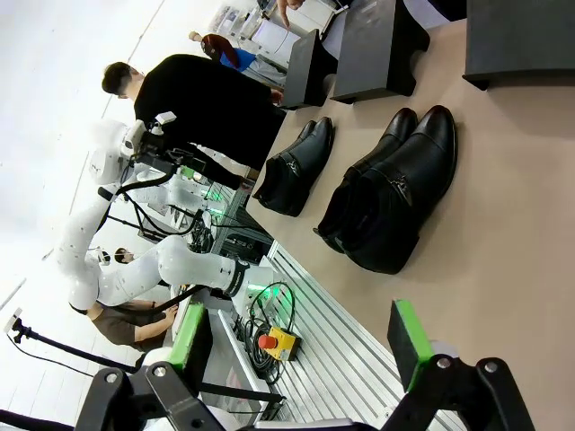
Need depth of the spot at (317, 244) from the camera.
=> 0.686 metres.
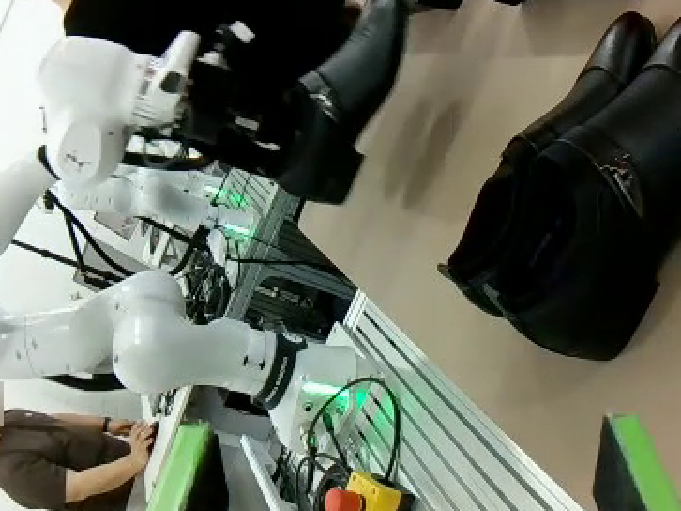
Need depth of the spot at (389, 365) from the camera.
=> 1.029 metres.
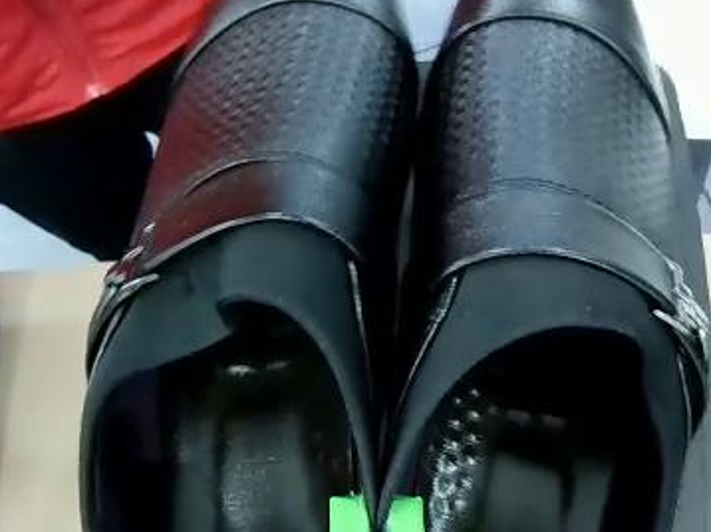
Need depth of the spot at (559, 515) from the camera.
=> 0.148 metres.
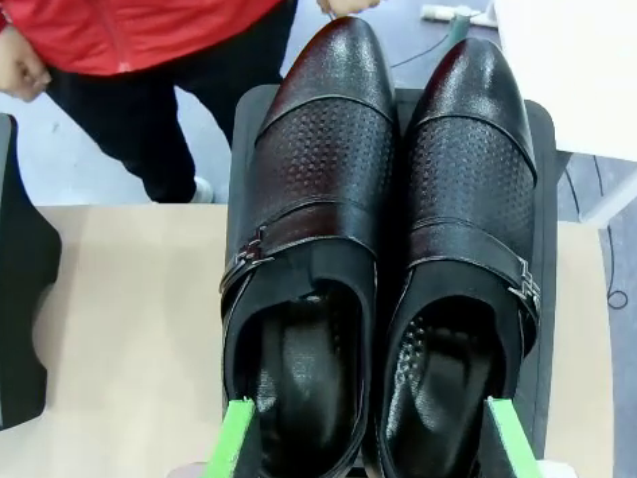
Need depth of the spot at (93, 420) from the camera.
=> 0.357 metres.
